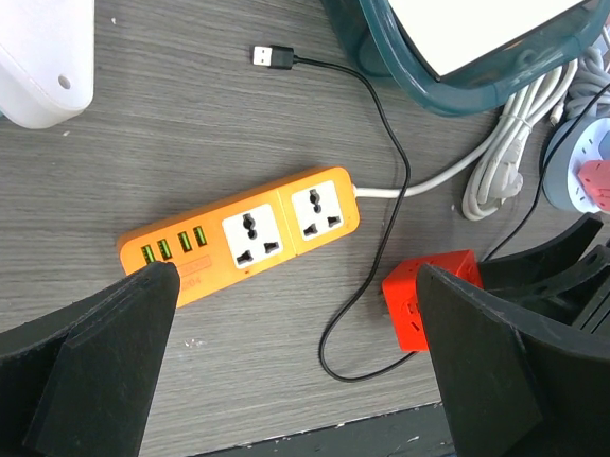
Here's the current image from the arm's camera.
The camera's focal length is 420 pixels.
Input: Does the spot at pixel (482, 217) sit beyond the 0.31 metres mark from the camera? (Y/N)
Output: Y.
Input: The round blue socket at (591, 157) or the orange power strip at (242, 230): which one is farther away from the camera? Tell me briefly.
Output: The round blue socket sits farther back.
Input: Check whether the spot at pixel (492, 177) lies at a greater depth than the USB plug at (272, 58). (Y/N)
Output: Y.
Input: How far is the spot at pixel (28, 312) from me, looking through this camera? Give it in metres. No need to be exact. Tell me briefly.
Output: It's roughly 0.24 metres from the lens.
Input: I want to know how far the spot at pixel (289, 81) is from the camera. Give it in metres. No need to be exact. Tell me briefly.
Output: The camera is 0.30 metres from the spot at pixel (289, 81).
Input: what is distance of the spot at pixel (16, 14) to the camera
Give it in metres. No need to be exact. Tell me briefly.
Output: It's about 0.16 metres away.
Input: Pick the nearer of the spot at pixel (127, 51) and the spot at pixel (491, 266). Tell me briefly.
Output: The spot at pixel (127, 51) is nearer the lens.
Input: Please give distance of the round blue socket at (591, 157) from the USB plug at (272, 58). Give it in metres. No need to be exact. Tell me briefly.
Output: 0.34 metres or so.
